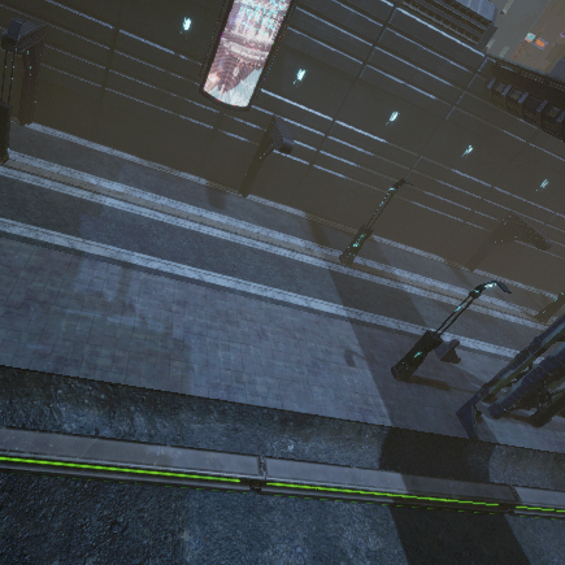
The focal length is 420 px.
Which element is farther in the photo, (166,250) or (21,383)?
(166,250)

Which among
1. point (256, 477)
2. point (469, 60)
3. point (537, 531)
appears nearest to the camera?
point (256, 477)

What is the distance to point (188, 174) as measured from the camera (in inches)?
911

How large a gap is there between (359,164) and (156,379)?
59.4ft

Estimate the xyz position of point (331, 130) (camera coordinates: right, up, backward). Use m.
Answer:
(2.73, 8.67, -22.98)

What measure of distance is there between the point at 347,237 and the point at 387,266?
3.03 meters

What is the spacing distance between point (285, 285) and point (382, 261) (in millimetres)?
9036

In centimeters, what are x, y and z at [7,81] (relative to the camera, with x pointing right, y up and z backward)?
(-1348, 986, -1852)

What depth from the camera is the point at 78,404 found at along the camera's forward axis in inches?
446

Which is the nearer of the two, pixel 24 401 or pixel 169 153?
pixel 24 401

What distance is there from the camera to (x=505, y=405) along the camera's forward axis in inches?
715

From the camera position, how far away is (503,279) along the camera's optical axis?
32.9 meters

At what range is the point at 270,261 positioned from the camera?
20030 millimetres

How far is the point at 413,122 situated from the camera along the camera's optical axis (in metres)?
23.8

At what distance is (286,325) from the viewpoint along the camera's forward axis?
55.6 feet

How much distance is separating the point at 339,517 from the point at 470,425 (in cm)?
682

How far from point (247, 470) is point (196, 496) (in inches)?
58.4

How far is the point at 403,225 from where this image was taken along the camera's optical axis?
28534 millimetres

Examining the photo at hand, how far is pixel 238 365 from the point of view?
1420 centimetres

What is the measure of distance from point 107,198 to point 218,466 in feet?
40.7

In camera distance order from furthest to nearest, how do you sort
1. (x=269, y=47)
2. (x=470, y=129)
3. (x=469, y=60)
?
(x=470, y=129)
(x=469, y=60)
(x=269, y=47)

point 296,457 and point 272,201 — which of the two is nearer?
point 296,457

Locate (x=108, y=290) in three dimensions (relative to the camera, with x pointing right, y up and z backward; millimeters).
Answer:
(-6008, -215, -13954)
